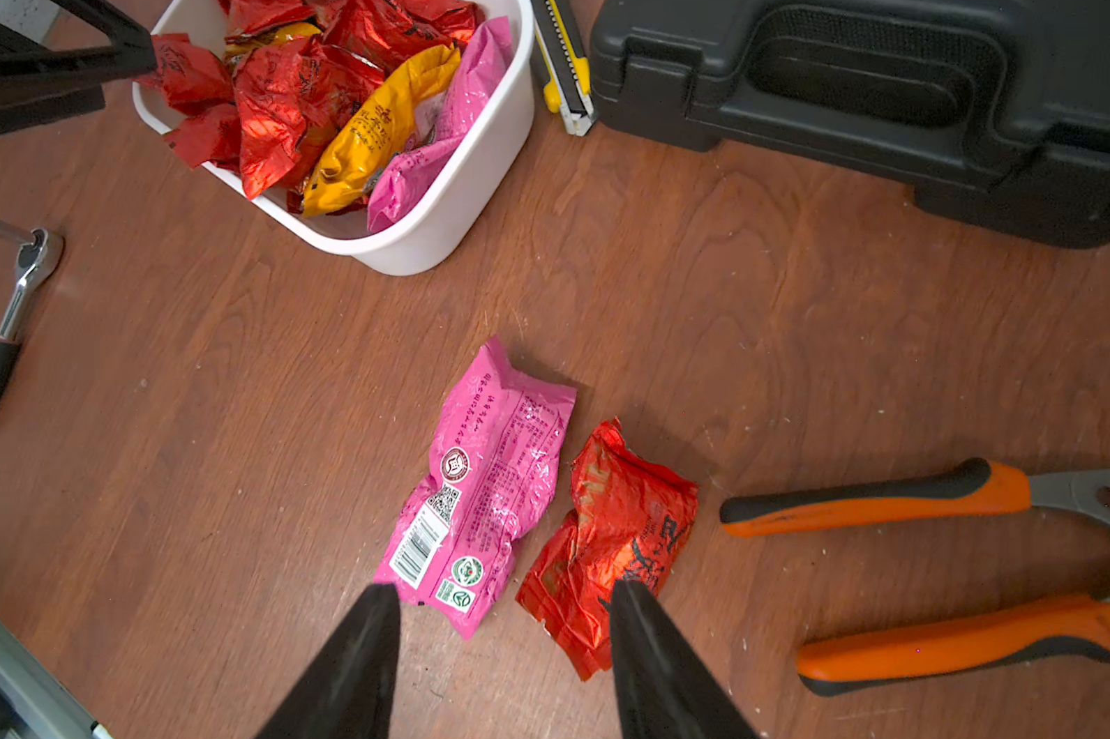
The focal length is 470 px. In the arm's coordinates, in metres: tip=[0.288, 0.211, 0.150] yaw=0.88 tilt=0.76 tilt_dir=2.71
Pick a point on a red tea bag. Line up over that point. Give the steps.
Red tea bag: at (624, 530)
Going straight down, the gripper lands at: (571, 546)
Offset right in the picture ≈ 0.022 m
Offset up in the picture ≈ 0.006 m
Picture right, in the arm's axes = (cos(yaw), sin(yaw)) = (cos(0.88), sin(0.88)) = (0.637, 0.771)
Picture up, in the arm's axes = (-sin(yaw), cos(yaw)) = (-0.771, 0.637)
Move = offset right × picture right + offset up × picture up = 0.022 × (0.637, 0.771) + 0.006 × (-0.771, 0.637) = (0.009, 0.021) m
Goal = tip + move = (0.288, 0.211) + (0.009, 0.021) = (0.297, 0.232) m
Length of the move = √(0.009² + 0.021²) = 0.023 m
Lined up already (within 0.02 m)? 0.023 ≥ 0.02, so no
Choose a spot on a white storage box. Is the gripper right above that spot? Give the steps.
White storage box: at (415, 242)
Going straight down, the gripper lands at: (571, 546)
Offset right in the picture ≈ -0.072 m
Offset up in the picture ≈ 0.131 m
Picture right, in the arm's axes = (cos(yaw), sin(yaw)) = (cos(0.88), sin(0.88)) = (0.637, 0.771)
Picture up, in the arm's axes = (-sin(yaw), cos(yaw)) = (-0.771, 0.637)
Move = offset right × picture right + offset up × picture up = -0.072 × (0.637, 0.771) + 0.131 × (-0.771, 0.637) = (-0.147, 0.028) m
Goal = tip + move = (0.288, 0.211) + (-0.147, 0.028) = (0.141, 0.239) m
Length of the move = √((-0.147)² + 0.028²) = 0.150 m
Lined up (within 0.02 m)? 0.150 ≥ 0.02, so no
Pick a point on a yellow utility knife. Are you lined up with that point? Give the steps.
Yellow utility knife: at (555, 19)
Going straight down, the gripper lands at: (571, 546)
Offset right in the picture ≈ -0.004 m
Offset up in the picture ≈ 0.277 m
Picture right, in the arm's axes = (cos(yaw), sin(yaw)) = (cos(0.88), sin(0.88)) = (0.637, 0.771)
Picture up, in the arm's axes = (-sin(yaw), cos(yaw)) = (-0.771, 0.637)
Move = offset right × picture right + offset up × picture up = -0.004 × (0.637, 0.771) + 0.277 × (-0.771, 0.637) = (-0.216, 0.173) m
Goal = tip + move = (0.288, 0.211) + (-0.216, 0.173) = (0.072, 0.384) m
Length of the move = √((-0.216)² + 0.173²) = 0.277 m
Lined up (within 0.02 m)? 0.277 ≥ 0.02, so no
